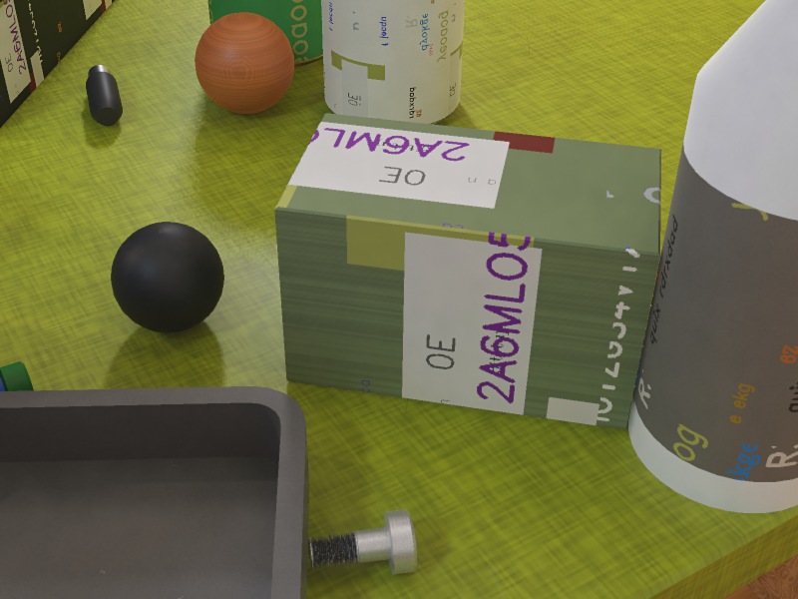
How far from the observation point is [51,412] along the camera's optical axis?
13.88 inches

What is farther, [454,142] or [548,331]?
[454,142]

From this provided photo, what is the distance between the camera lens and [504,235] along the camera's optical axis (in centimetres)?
34.5

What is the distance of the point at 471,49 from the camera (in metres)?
0.629

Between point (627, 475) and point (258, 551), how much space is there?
0.416 ft

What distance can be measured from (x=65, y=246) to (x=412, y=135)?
0.564 feet

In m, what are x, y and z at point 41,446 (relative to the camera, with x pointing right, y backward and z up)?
(-0.120, -0.362, -0.049)

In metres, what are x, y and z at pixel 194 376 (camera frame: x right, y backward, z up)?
(-0.077, -0.405, -0.029)

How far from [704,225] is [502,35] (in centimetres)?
36.5

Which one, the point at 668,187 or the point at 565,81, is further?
the point at 565,81

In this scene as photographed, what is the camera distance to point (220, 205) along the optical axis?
0.497m

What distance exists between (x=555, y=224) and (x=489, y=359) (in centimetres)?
5.6

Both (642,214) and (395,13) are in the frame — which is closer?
(642,214)

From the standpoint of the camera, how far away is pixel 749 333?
1.028 feet

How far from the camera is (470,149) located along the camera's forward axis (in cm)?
38.6

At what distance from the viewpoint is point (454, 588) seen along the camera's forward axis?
1.086 ft

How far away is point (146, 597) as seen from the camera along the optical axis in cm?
32.3
